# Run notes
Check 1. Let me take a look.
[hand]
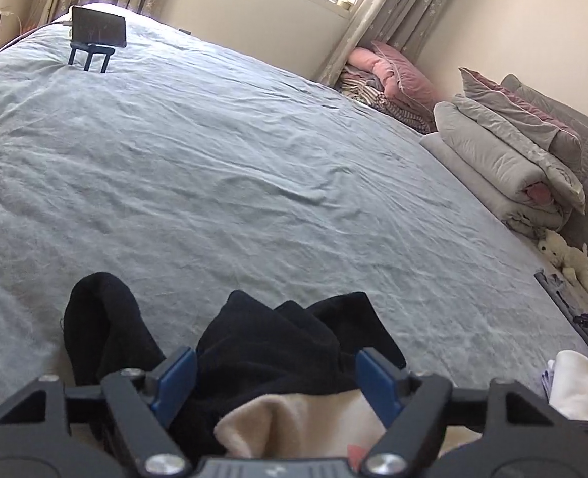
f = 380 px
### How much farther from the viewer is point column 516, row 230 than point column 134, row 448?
46.0 inches farther.

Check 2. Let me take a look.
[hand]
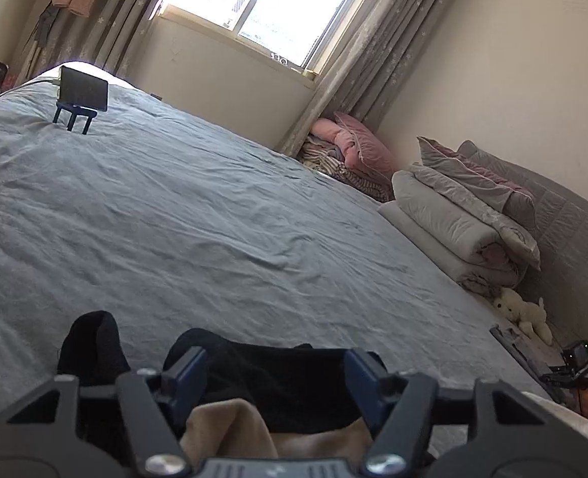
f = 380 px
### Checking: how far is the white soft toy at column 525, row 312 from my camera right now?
Roughly 49.9 inches from the viewpoint.

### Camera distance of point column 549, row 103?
Looks like 69.4 inches.

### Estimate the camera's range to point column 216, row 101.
Somewhere near 98.3 inches.

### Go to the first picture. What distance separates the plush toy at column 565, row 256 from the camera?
About 44.9 inches from the camera.

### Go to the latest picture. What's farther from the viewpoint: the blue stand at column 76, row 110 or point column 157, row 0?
Point column 157, row 0 is further.

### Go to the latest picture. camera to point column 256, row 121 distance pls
That's 104.9 inches.

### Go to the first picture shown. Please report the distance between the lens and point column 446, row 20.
About 95.3 inches from the camera.

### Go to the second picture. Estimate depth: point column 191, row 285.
About 16.0 inches.

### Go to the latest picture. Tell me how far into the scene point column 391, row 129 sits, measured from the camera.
Roughly 113.3 inches.

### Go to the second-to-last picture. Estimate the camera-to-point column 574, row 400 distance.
Approximately 13.7 inches.

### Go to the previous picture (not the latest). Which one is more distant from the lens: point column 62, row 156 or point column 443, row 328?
Point column 443, row 328, it's more distant.

